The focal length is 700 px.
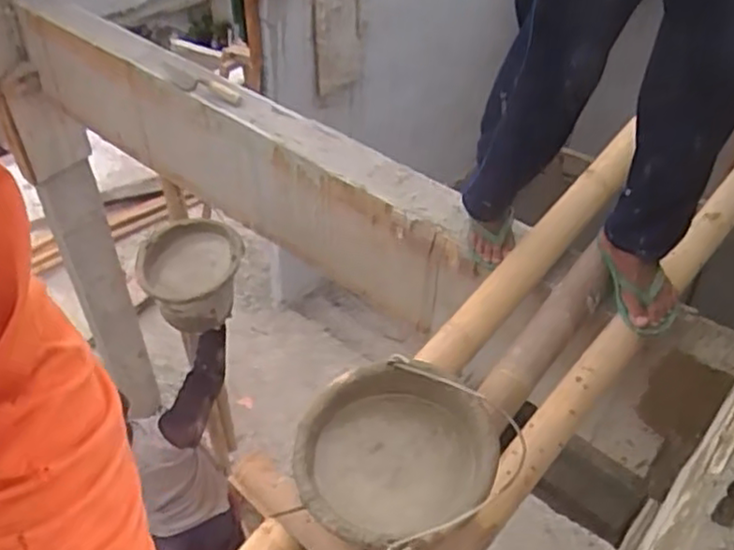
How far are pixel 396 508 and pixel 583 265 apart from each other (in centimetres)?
65.9

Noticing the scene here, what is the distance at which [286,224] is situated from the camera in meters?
1.891

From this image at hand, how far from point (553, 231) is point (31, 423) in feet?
4.243

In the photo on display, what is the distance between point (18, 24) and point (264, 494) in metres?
1.810

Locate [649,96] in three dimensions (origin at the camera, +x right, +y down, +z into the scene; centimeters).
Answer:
(49.4, -31.2, 122.2)

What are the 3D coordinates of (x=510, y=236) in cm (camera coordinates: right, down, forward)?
(29.9, -8.1, 145.3)

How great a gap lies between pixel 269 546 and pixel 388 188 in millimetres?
850

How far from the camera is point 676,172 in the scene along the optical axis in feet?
3.721

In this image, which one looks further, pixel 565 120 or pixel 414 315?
pixel 414 315

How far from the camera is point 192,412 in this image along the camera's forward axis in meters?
2.040

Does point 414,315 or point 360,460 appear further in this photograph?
point 414,315

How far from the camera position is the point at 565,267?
1438 mm

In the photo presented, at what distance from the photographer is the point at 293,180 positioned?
1.745 metres

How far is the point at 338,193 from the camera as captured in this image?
1.668m

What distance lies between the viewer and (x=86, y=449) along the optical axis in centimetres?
30.0

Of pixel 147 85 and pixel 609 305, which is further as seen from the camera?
pixel 147 85

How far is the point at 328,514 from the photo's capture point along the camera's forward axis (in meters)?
0.947

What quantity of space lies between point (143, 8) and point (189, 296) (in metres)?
1.341

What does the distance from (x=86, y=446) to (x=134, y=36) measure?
1994mm

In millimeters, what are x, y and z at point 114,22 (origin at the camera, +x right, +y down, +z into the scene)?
(-765, -765, 2114)

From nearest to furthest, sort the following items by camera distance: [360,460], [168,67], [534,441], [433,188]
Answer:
[360,460]
[534,441]
[433,188]
[168,67]

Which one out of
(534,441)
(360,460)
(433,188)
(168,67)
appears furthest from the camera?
(168,67)

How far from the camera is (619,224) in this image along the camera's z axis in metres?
1.279
